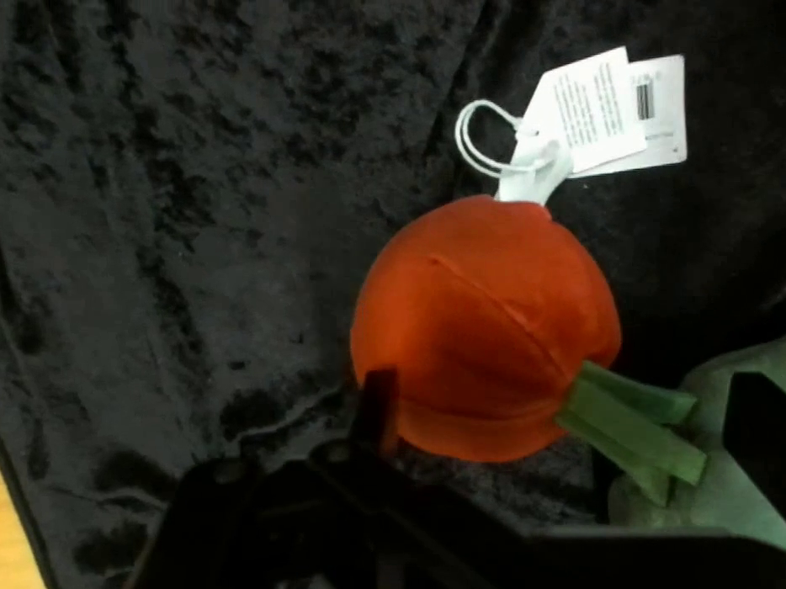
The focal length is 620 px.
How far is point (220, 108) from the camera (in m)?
0.201
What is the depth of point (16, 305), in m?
0.227
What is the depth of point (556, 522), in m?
0.252
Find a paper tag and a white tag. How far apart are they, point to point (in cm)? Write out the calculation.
Paper tag: pixel (581, 112), depth ≈ 19.7 cm
White tag: pixel (655, 76), depth ≈ 19.3 cm
Gap in the image plane ≈ 2.4 cm
Depth gap = 19.7 − 19.3 = 0.4 cm
Total distance = √(gap in the image plane² + depth gap²) = √(2.4² + 0.4²) = 2.4 cm
